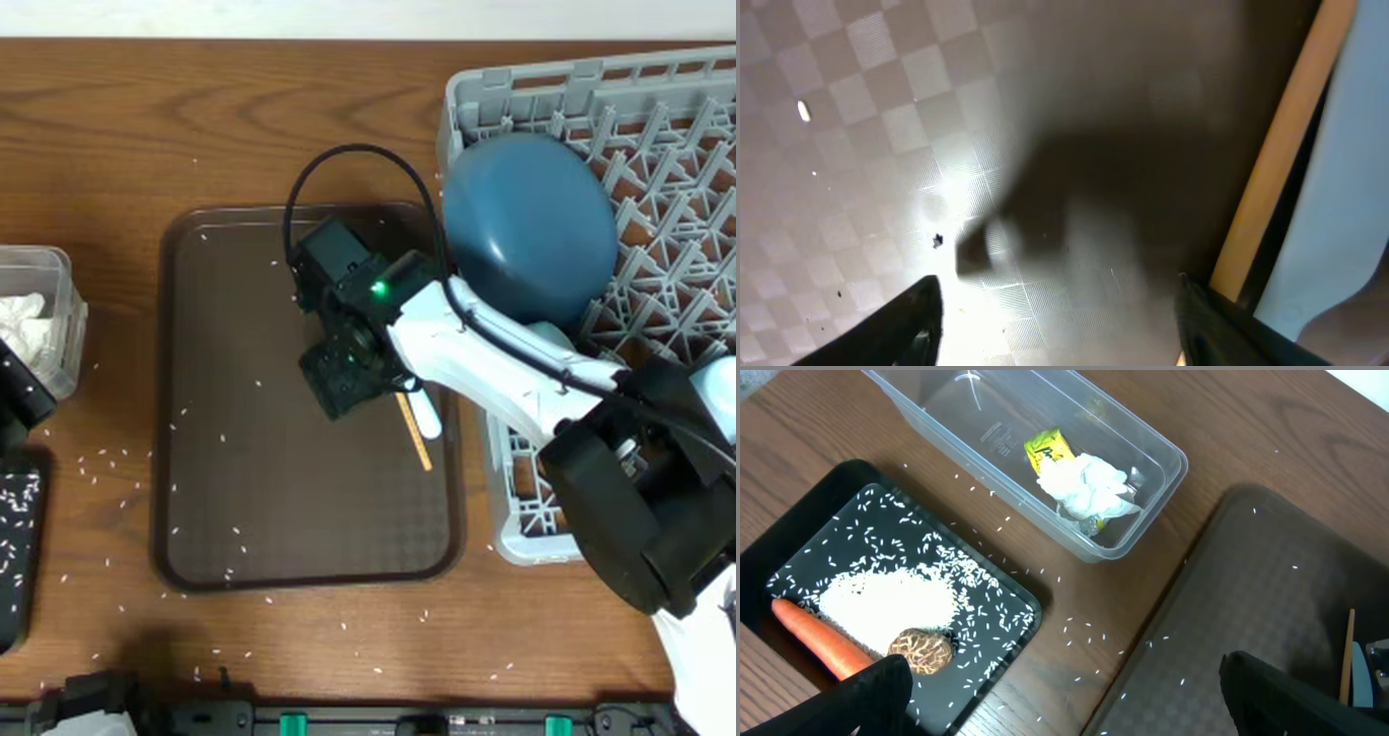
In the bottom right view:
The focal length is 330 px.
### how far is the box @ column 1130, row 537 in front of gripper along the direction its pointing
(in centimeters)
About 20.2 cm.

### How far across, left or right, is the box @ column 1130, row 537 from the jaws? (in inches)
Right by 2.3 in.

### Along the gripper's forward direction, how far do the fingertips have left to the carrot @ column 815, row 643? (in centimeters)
About 17.8 cm.

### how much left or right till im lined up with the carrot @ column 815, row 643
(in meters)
Left by 0.247 m.

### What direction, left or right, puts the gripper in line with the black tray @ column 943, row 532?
Left.

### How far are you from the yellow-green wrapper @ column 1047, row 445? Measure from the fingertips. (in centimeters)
About 31.7 cm.

